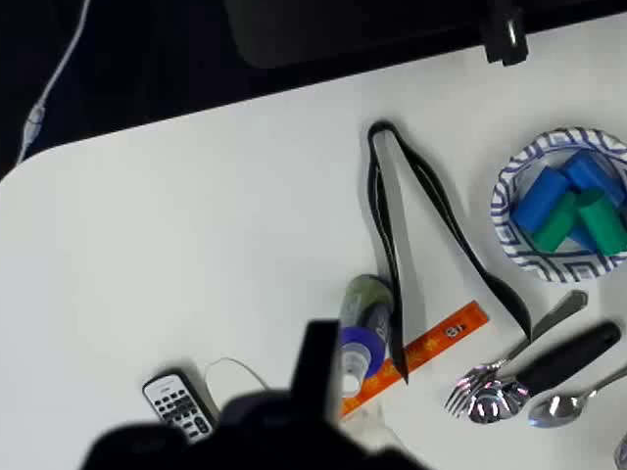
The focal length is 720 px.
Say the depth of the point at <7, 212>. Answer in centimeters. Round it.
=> approx. 78 centimeters
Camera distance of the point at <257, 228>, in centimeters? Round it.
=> approx. 74 centimeters
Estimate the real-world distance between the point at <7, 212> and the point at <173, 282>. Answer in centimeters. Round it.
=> approx. 18 centimeters
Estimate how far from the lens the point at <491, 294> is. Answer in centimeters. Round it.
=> approx. 72 centimeters
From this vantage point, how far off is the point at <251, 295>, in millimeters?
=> approx. 765 millimeters
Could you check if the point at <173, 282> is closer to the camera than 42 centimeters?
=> no
